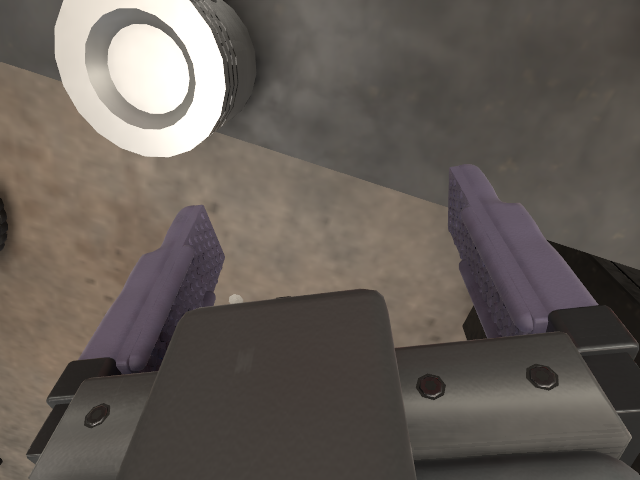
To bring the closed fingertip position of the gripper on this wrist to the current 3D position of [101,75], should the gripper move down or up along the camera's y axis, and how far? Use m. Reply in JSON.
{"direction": "up", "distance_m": 0.069}

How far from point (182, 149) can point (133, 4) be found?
0.063 metres

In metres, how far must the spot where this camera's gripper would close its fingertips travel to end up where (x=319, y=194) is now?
1.070

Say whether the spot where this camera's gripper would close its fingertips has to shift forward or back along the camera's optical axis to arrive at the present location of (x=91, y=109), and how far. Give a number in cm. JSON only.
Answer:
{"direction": "forward", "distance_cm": 3.2}

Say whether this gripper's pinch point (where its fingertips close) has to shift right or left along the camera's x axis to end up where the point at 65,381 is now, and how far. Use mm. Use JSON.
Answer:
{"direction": "left", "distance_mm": 63}

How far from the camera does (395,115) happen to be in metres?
0.243

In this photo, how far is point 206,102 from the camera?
184 millimetres

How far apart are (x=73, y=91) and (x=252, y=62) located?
0.094 m

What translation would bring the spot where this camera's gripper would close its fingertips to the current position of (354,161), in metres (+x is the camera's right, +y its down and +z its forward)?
(0.020, -0.042, 0.101)

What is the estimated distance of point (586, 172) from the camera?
0.249 metres

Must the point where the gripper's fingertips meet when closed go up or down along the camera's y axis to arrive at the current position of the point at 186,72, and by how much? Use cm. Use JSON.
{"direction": "up", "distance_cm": 7.0}

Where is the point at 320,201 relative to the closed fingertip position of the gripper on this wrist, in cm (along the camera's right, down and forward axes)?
(-0.1, -11.2, 107.3)

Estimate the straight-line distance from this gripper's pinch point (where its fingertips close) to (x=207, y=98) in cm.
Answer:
8.3

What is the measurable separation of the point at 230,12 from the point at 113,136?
0.092 m

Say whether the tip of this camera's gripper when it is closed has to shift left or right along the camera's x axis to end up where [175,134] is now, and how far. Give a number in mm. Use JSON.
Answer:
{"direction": "left", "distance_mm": 74}

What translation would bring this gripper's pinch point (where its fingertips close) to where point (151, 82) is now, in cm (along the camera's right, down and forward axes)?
(-8.5, -6.7, 3.1)

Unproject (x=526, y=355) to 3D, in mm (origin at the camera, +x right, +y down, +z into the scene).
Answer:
(35, 20, 67)

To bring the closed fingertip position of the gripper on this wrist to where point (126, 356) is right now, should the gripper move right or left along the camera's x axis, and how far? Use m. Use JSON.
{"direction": "left", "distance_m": 0.051}

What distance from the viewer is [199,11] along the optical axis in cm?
16.7

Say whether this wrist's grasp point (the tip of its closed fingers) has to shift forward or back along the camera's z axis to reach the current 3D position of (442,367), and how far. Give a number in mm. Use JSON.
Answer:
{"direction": "back", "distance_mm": 90}
